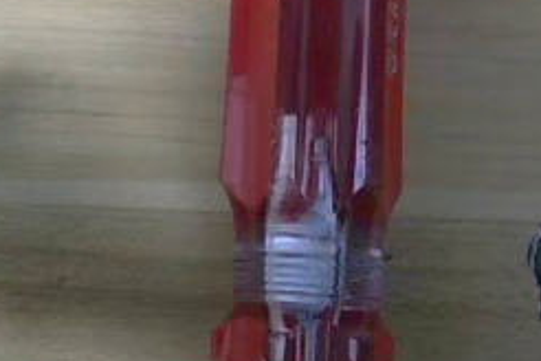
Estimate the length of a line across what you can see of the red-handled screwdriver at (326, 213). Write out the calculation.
True span ≈ 1.9 cm
Edges: (231, 209), (389, 216)
Apparent span = √((389 − 231)² + (216 − 209)²) = 158 px
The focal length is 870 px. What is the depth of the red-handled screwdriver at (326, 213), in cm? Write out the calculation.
Distance from the camera = focal length × true span ÷ apparent span = 870 × 1.9 ÷ 158 = 10.5 cm
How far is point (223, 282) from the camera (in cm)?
11.8
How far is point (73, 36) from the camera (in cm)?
12.4
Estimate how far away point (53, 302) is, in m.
0.12
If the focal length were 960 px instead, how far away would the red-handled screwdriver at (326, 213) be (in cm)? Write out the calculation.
Distance from the camera = focal length × true span ÷ apparent span = 960 × 1.9 ÷ 158 = 11.5 cm
